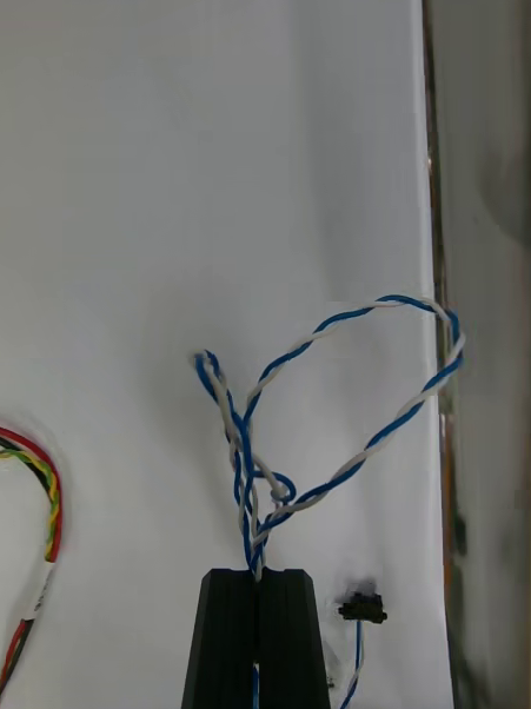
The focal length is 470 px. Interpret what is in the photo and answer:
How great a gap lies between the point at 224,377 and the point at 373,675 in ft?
0.397

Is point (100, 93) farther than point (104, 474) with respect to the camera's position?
No

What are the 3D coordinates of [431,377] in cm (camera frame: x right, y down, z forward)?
(4.4, 0.6, 12.4)

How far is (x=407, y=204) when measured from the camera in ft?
0.363

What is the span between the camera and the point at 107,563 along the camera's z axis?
0.145 metres

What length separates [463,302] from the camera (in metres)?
0.111

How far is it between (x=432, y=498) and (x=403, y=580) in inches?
1.23

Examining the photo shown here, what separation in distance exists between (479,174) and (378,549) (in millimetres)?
108

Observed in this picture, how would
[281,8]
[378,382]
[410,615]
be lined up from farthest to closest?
[410,615], [378,382], [281,8]

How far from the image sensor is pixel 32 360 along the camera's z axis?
0.123m

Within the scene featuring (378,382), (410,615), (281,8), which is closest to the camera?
(281,8)

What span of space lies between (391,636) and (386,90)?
162 millimetres

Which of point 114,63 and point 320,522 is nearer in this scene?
point 114,63

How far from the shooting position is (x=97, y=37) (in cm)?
9.9

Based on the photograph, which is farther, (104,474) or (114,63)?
(104,474)

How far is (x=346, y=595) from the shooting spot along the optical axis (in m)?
0.148

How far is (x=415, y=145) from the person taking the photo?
0.107m

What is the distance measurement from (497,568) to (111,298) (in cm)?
12.5

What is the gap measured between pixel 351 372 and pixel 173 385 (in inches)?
1.88

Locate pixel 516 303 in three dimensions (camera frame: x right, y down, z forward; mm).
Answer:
(52, -11, 97)

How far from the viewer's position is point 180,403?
0.127 metres

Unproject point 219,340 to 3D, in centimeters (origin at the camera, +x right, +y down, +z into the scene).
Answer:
(-1.2, -0.4, 12.1)

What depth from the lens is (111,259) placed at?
115 millimetres
